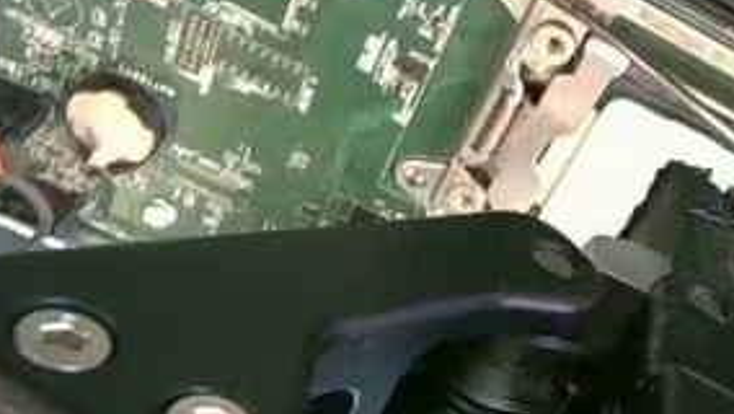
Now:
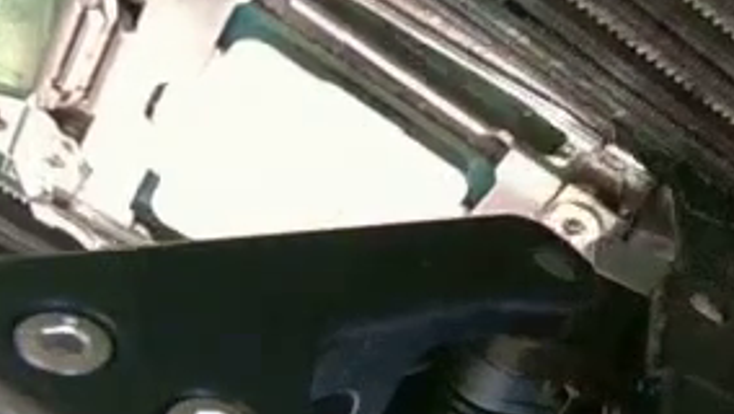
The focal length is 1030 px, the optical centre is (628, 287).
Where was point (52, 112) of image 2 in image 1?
[469, 168]
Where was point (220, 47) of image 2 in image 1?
[596, 108]
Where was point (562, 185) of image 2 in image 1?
out of view
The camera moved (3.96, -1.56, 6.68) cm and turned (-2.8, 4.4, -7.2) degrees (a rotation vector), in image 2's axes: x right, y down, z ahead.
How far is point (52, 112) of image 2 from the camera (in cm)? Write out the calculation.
In image 1: (469, 168)
Lens distortion: small
Corrected for the turn = (469, 168) rotated by (2.8, -4.4, 7.2) degrees = (405, 90)
Shift in x = 405 - 52 = 353 px
Pixels from centre = 405 - 628 = -223 px
Depth = (focal length * move right - pixels from centre * move ahead) / shift = (1030 * 3.96 - (-223) * 6.68) / 353 = (4078.8 - (-1489.64)) / 353 = 5568.44 / 353 = 15.8 cm
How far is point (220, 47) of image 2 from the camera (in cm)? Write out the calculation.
In image 1: (596, 108)
Lens distortion: small
Corrected for the turn = (596, 108) rotated by (2.8, -4.4, 7.2) degrees = (542, 47)
Shift in x = 542 - 220 = 322 px
Pixels from centre = 542 - 628 = -86 px
Depth = (focal length * move right - pixels from centre * move ahead) / shift = (1030 * 3.96 - (-86) * 6.68) / 322 = (4078.8 - (-574.48)) / 322 = 4653.28 / 322 = 14.5 cm
